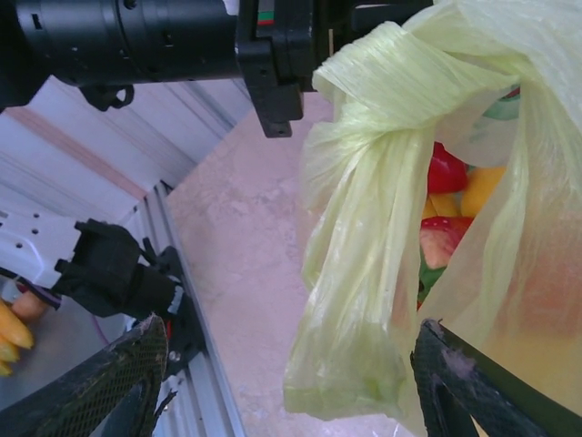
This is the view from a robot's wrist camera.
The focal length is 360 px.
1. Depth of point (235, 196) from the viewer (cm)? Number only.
52.3
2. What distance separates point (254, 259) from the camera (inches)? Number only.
16.8
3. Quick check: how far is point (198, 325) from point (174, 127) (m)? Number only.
0.407
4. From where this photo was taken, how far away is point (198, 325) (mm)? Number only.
421
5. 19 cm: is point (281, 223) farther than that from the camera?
yes
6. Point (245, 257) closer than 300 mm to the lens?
no
